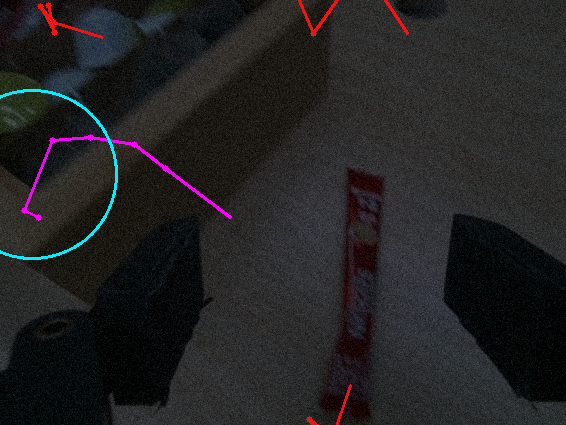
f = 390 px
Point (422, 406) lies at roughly 19.4 cm from the camera.
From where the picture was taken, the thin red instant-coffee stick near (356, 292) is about 21.8 cm away.
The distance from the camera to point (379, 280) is 22.9 cm.
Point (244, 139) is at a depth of 24.4 cm.
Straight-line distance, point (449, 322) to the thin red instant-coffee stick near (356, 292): 5.5 cm.
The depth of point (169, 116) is 18.7 cm.
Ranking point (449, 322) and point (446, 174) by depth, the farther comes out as point (446, 174).
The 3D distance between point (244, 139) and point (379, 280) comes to 12.0 cm.
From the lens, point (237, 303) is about 22.7 cm away.
